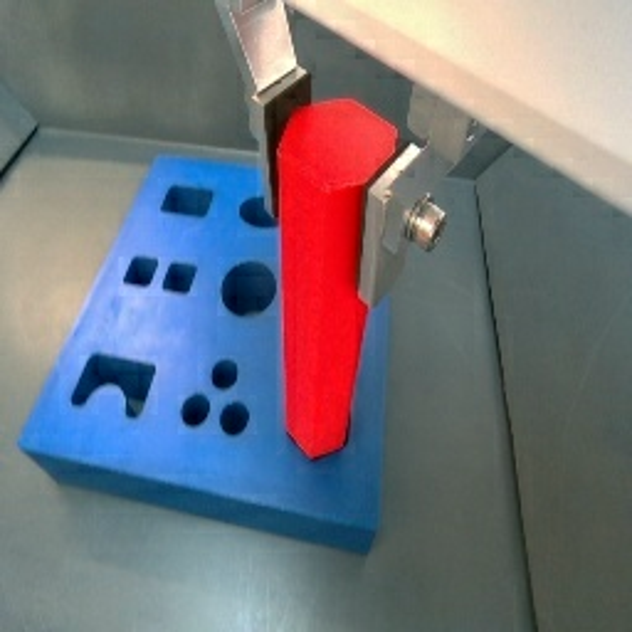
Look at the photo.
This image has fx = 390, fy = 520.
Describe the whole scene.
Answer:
A blue board with round, square and other shaped cutouts lies on a grey metallic surface with grey walls around it. A gripper with metal fingers holds a tall, red, many-sided peg whose lower end is at one of the board's holes. A pale, blurry part of the equipment crosses the upper right corner.
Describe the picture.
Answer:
A metal gripper holds a long red peg upright over a blue board with holes of various shapes.
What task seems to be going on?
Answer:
The gripper seems to be putting a peg into a hole in a board, or pulling it out.
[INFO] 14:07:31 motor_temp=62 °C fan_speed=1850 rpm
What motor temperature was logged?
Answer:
The logged motor temperature was 62 °C.
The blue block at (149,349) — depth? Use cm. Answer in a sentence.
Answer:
The distance from the camera to the blue block at (149,349) comes out to 27.5 cm.
